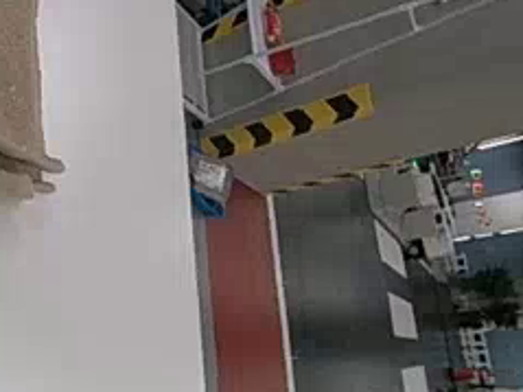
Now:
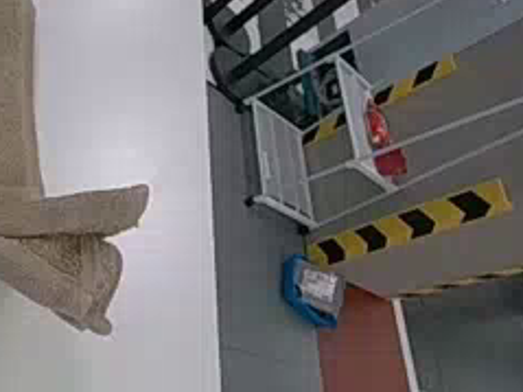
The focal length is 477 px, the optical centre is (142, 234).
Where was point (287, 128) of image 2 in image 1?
[189, 22]
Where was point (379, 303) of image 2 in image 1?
[256, 197]
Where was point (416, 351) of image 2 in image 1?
[282, 241]
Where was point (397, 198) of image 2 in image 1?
[282, 98]
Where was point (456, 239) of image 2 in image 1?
[328, 138]
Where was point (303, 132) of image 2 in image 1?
[202, 29]
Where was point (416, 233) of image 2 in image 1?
[297, 131]
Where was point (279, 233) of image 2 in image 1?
hidden
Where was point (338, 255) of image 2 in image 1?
[228, 149]
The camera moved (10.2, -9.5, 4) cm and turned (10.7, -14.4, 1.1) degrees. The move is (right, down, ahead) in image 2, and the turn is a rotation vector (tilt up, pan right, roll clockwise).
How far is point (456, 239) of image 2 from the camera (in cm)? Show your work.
In image 1: (328, 138)
Lens distortion: small
With the camera's turn undone = (328, 138) rotated by (-10.7, 14.4, -1.1) degrees = (477, 216)
Parallax in y = 216 - 239 = -23 px
Pixels from centre = 216 - 234 = -18 px
Depth = (focal length · move down - pixels from centre · move ahead) / parallax = (477 · (-9.5) - (-18) · 4) / (-23) = (-4531.5 - (-72)) / (-23) = -4459.5 / (-23) = 193.9 cm
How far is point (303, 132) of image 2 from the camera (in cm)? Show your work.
In image 1: (202, 29)
Lens distortion: small
With the camera's turn undone = (202, 29) rotated by (-10.7, 14.4, -1.1) degrees = (320, 117)
Parallax in x = 320 - 303 = 17 px
Pixels from centre = 320 - 142 = 178 px
Depth = (focal length · move right - pixels from centre · move ahead) / parallax = (477 · 10.2 - 178 · 4) / 17 = (4865.4 - 712) / 17 = 4153.4 / 17 = 244.3 cm
